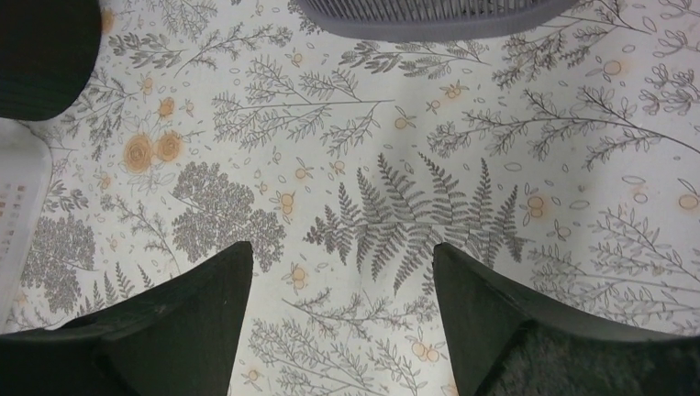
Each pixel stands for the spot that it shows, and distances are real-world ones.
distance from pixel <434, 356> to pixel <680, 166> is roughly 18.6 cm
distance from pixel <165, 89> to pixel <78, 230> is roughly 18.0 cm
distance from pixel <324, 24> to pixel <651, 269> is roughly 27.6 cm
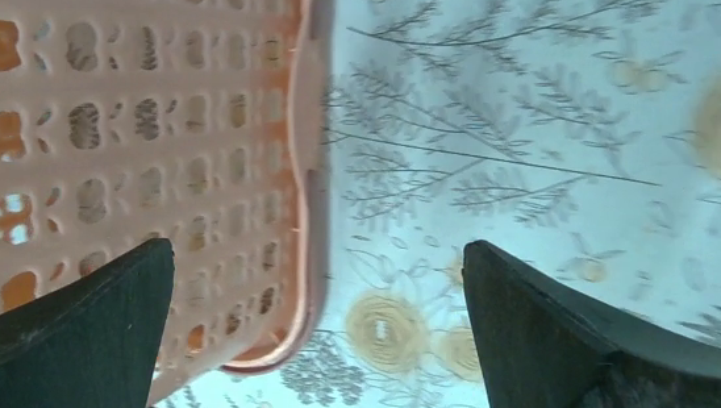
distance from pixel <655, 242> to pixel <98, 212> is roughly 19.9 cm
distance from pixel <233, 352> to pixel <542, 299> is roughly 17.4 cm
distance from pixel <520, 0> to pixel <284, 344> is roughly 19.4 cm
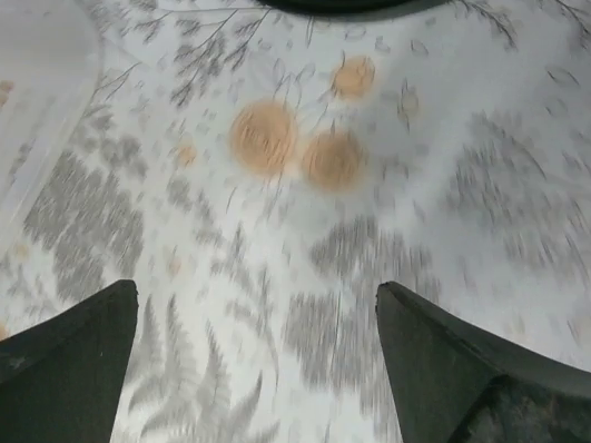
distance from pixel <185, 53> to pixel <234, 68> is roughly 3.6 cm
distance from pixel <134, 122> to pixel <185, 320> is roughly 12.5 cm
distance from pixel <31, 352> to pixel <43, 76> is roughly 26.8 cm
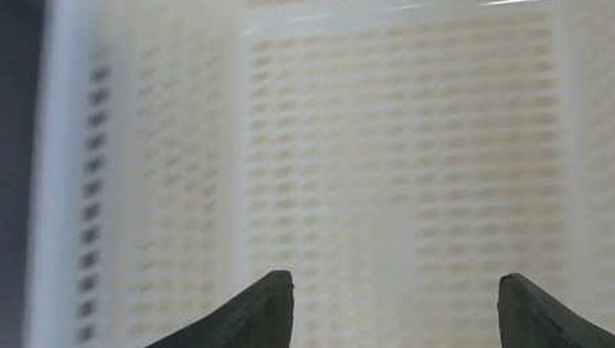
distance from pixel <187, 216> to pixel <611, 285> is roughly 21.6 cm
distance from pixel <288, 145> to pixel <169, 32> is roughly 8.4 cm
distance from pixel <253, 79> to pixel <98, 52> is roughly 9.6 cm
